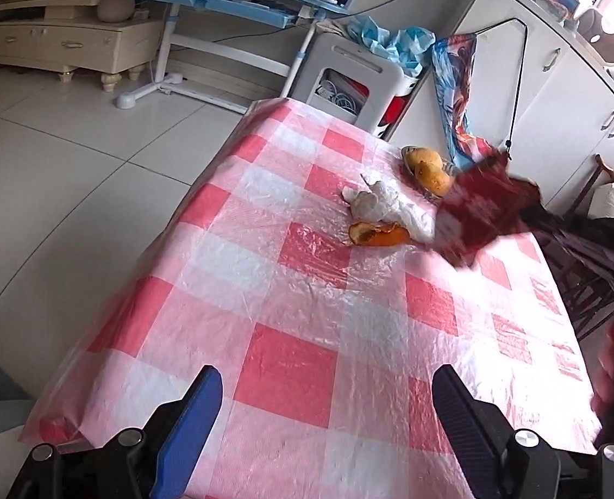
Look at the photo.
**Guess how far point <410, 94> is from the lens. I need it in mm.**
1123 millimeters

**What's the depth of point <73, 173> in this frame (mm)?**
780 millimeters

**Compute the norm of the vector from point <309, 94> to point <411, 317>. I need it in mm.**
1132 millimeters

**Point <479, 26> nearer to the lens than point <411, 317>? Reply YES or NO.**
NO

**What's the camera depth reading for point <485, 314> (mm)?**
298 millimeters

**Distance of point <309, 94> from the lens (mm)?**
1182 millimeters

